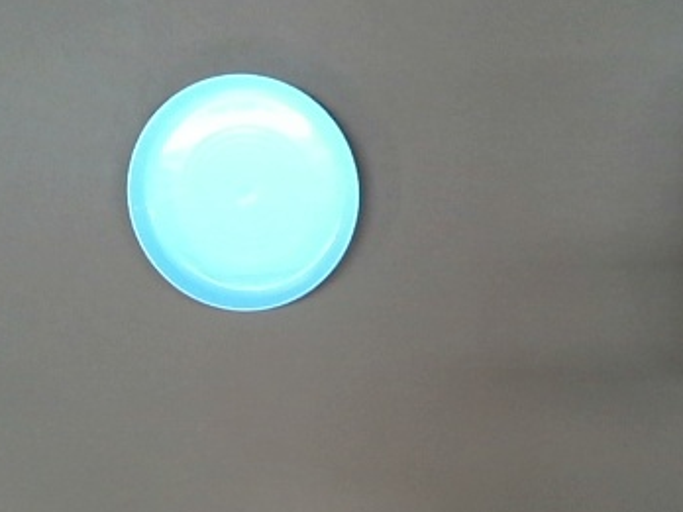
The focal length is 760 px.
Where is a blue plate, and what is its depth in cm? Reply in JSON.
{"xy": [244, 183], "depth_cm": 61.1}
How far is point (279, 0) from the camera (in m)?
0.59
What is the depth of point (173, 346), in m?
0.65
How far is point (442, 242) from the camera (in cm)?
61.6
